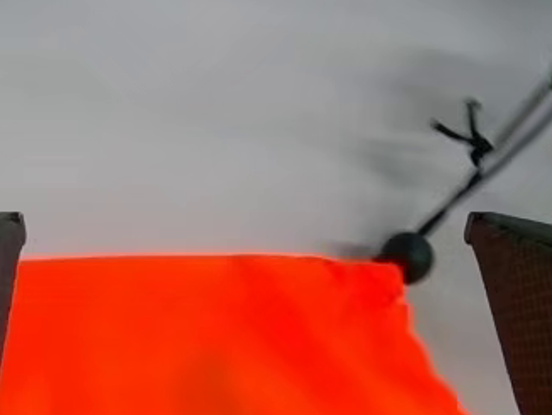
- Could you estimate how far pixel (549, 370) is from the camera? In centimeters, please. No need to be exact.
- About 9 centimeters from the camera.
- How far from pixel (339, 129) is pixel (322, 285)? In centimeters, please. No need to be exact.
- The distance is about 8 centimeters.
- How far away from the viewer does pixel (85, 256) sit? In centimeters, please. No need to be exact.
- 18 centimeters or so.
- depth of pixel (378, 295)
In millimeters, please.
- I'd say 197 millimeters.
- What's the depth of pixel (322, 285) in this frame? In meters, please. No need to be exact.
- The depth is 0.19 meters.
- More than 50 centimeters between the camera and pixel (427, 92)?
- No
